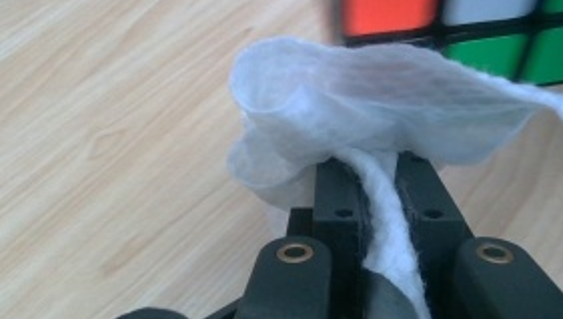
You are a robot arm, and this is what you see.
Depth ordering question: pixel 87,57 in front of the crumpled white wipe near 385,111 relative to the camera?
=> No
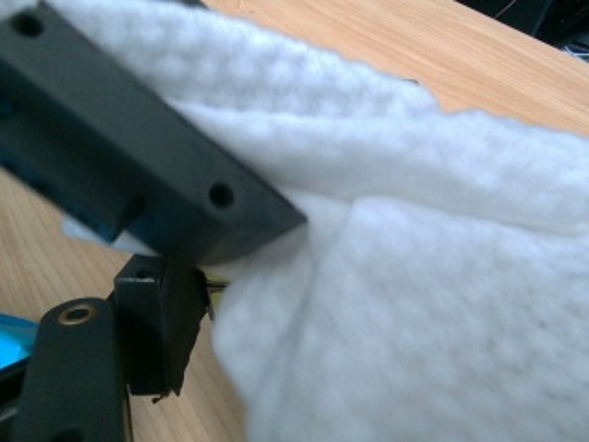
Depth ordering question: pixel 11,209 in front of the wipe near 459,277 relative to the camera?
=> No
